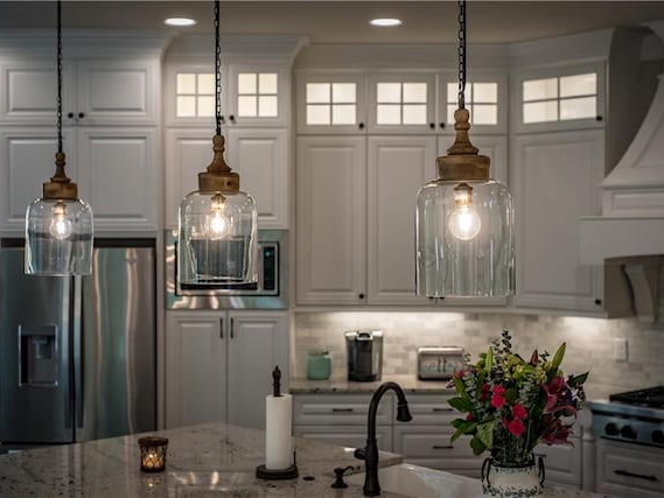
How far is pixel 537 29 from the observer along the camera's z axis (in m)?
5.30

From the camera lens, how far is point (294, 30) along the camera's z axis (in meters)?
5.36

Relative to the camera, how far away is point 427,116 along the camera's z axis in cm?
577

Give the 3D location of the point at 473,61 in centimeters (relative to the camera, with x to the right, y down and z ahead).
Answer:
(78, -104, 575)

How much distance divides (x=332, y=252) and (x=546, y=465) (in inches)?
63.6

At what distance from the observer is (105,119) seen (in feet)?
17.8

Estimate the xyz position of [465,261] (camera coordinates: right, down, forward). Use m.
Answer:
(0.28, 0.03, 2.17)

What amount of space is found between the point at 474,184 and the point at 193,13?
120 inches

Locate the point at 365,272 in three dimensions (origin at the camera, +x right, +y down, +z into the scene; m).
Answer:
(0.19, 0.13, 5.78)

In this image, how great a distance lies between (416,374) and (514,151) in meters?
1.41

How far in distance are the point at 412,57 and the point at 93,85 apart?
1.73m

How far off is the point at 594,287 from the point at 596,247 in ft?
1.09

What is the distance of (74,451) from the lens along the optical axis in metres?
3.91

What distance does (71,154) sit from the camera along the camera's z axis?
215 inches

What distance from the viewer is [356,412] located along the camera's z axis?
18.2 feet

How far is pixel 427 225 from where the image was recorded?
86.6 inches

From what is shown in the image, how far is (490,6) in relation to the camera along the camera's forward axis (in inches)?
187

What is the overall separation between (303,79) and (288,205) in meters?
0.77
